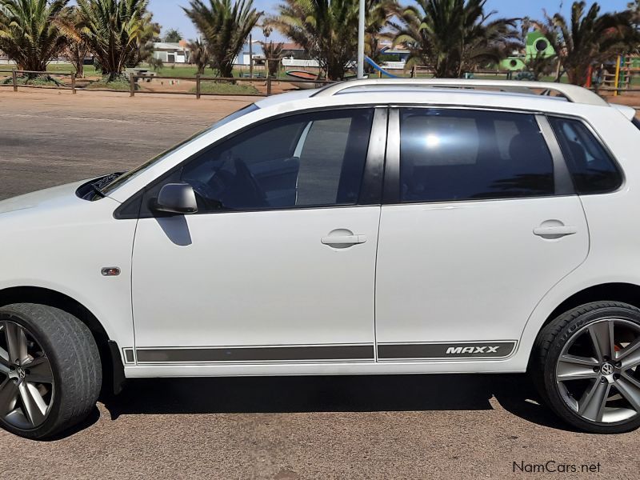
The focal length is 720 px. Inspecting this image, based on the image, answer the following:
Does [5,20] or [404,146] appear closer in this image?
[404,146]

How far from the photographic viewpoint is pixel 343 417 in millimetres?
3908

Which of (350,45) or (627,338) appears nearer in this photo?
(627,338)

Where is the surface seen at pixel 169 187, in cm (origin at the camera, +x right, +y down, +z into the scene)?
(-72, -25, 343)

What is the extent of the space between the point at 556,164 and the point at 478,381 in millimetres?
1494

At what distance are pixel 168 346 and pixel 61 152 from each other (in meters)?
11.6

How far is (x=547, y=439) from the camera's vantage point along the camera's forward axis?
3680 mm

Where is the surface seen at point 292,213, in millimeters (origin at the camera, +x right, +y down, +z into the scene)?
(-134, -131, 3502)

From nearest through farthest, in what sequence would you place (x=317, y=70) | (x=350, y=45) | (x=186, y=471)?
(x=186, y=471), (x=350, y=45), (x=317, y=70)

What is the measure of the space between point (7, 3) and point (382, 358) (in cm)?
4028

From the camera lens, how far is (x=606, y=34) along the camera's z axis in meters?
30.1

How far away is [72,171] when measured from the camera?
38.6 ft

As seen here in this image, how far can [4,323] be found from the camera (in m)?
3.53

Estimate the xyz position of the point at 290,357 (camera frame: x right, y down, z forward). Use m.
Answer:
(-0.15, 0.59, 3.59)

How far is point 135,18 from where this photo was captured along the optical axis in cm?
3744

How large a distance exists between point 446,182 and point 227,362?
4.65 ft

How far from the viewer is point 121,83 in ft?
119

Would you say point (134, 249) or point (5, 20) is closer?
point (134, 249)

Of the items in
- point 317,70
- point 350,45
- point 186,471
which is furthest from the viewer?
point 317,70

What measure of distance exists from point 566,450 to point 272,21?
119 feet

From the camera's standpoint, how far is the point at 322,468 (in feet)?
11.1

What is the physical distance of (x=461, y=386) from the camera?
4316 millimetres

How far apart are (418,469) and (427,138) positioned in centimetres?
161
